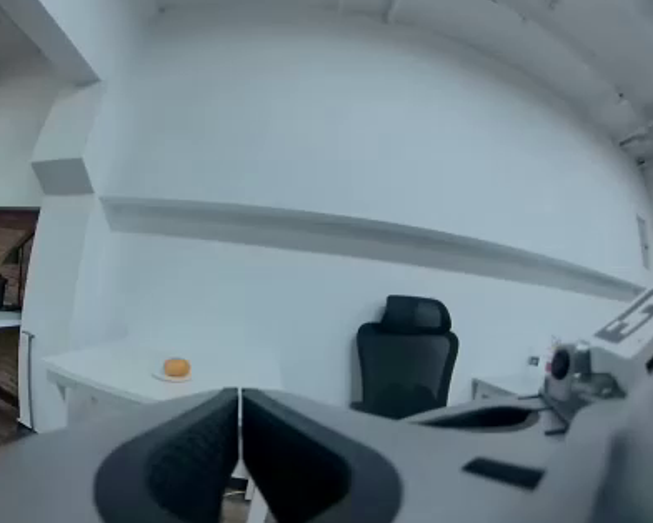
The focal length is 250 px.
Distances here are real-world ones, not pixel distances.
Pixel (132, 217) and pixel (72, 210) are 0.341 metres apart.
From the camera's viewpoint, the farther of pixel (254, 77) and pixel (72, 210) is pixel (254, 77).
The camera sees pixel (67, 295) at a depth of 0.796 metres.
